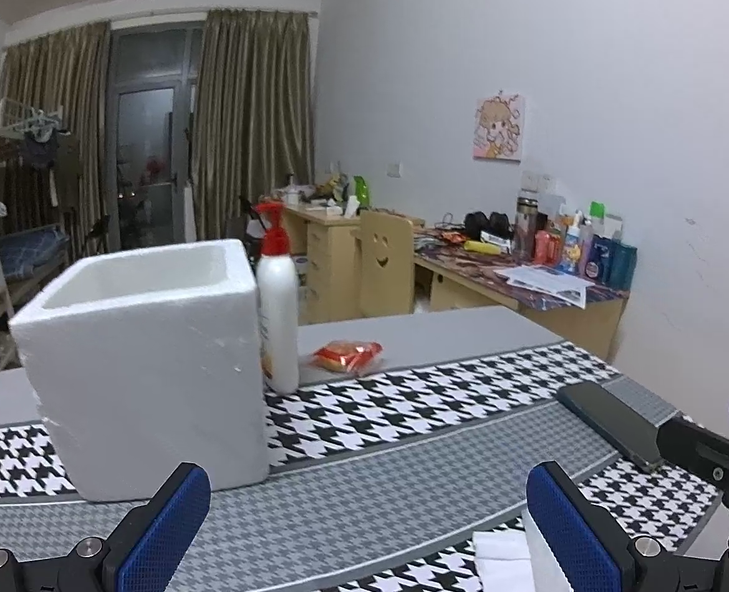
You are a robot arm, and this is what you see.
distance from camera to the spot at x=159, y=159?
Answer:
3.23 m
What is the Euclidean distance between the spot at x=484, y=183 and the spot at x=199, y=182?
Answer:
2.75 m
How far is the spot at x=547, y=170 away from the spot at x=137, y=195?
Answer:
3.53 m
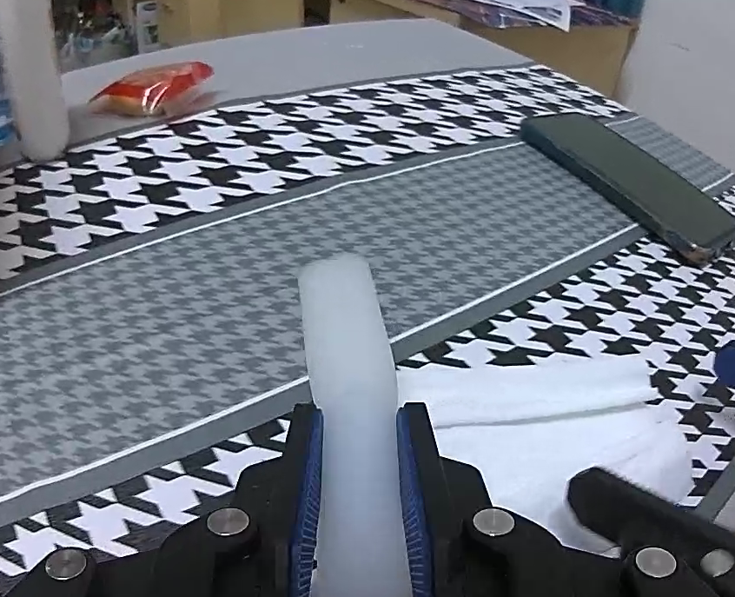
distance from camera to the spot at x=82, y=56?
Answer:
1.98 m
What is the Euclidean distance between the spot at x=77, y=109 and the spot at x=82, y=56?
Answer:
2.17 m
How far is the spot at x=124, y=378 away from the spot at x=282, y=409?
Answer:
0.06 m
